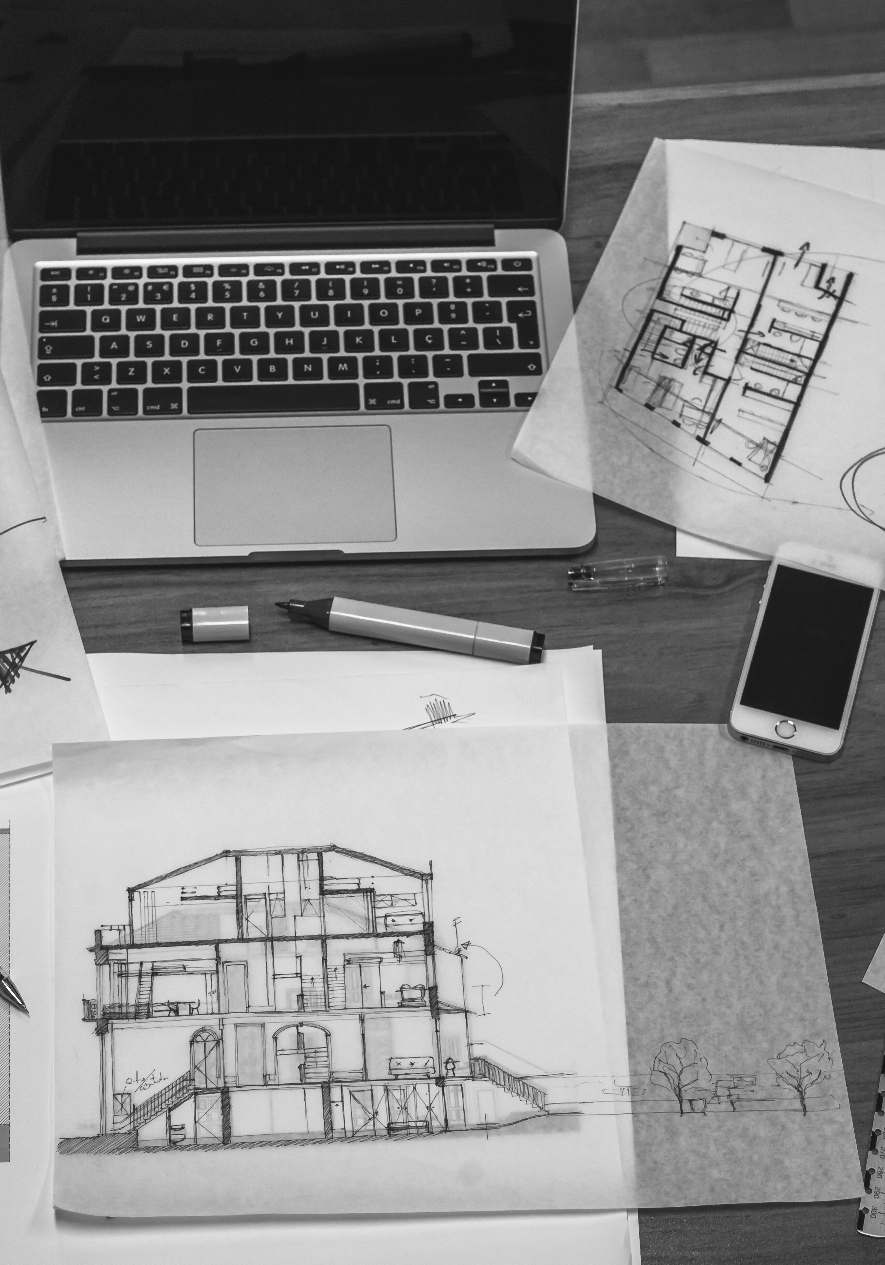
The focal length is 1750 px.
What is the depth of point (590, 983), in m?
0.862
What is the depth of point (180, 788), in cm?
88.8
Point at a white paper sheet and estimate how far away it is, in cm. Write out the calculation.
Location: (367, 832)
Edges: (58, 944), (600, 1005)
Apparent size = sqrt((600 - 58)**2 + (1005 - 944)**2) = 545 px
Real size ~ 26.9 cm
Depth = focal length * real size / apparent size = 1750 * 26.9 / 545 = 86.4 cm
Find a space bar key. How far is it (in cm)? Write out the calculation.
Location: (274, 397)
Edges: (187, 400), (358, 396)
Apparent size = sqrt((358 - 187)**2 + (400 - 396)**2) = 171 px
Real size ~ 9.5 cm
Depth = focal length * real size / apparent size = 1750 * 9.5 / 171 = 97.2 cm
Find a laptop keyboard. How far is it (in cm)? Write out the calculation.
Location: (286, 335)
Edges: (32, 339), (540, 331)
Apparent size = sqrt((540 - 32)**2 + (339 - 331)**2) = 508 px
Real size ~ 28.6 cm
Depth = focal length * real size / apparent size = 1750 * 28.6 / 508 = 98.5 cm
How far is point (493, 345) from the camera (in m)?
0.987
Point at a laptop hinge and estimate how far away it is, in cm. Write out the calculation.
Location: (294, 239)
Edges: (77, 243), (491, 232)
Apparent size = sqrt((491 - 77)**2 + (243 - 232)**2) = 414 px
Real size ~ 24.0 cm
Depth = focal length * real size / apparent size = 1750 * 24.0 / 414 = 101.4 cm
